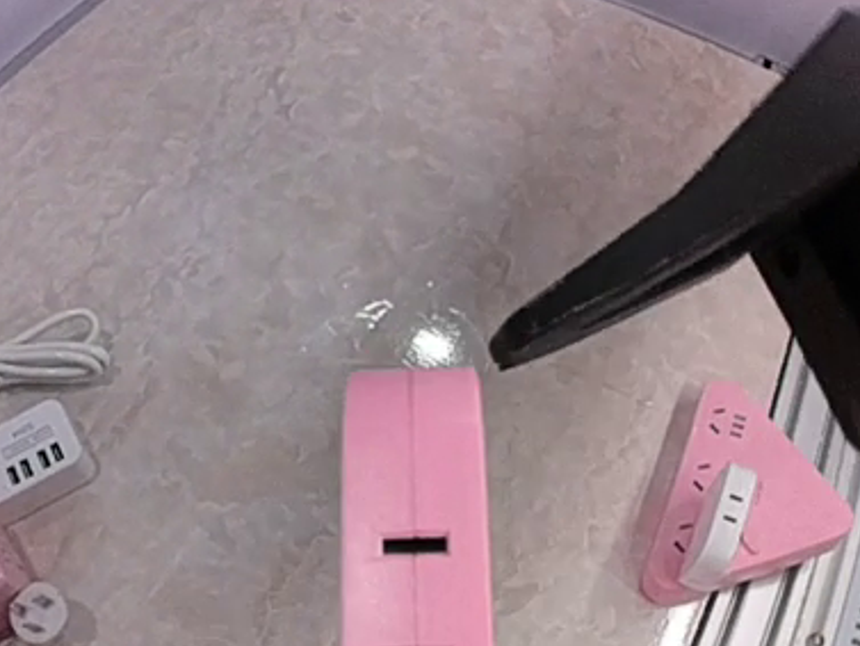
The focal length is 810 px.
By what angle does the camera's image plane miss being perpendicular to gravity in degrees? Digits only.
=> 33
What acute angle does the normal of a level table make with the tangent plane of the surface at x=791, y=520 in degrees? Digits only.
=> 79
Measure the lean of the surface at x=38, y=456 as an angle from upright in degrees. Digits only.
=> 85
